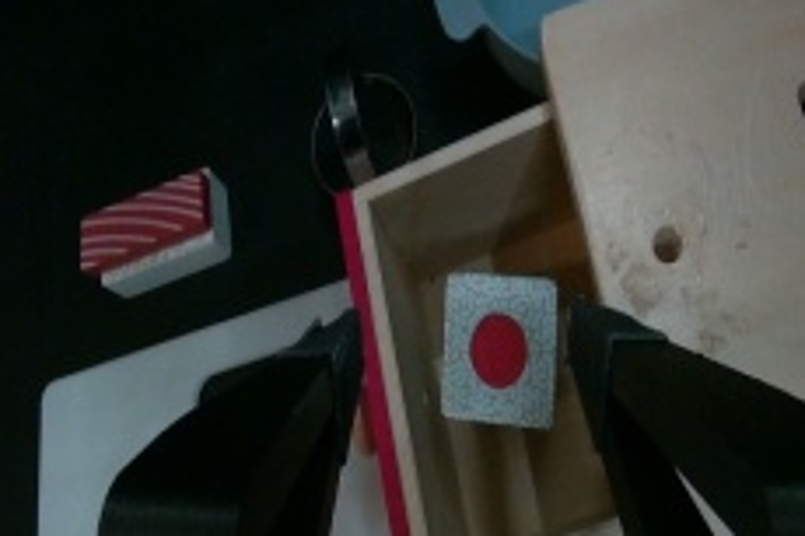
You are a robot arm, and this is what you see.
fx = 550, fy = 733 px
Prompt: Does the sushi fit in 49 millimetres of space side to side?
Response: yes

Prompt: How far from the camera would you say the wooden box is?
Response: approx. 176 millimetres

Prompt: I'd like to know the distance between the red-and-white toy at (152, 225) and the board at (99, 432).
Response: approx. 95 millimetres

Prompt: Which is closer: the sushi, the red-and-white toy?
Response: the sushi

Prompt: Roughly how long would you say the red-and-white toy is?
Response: approx. 88 millimetres

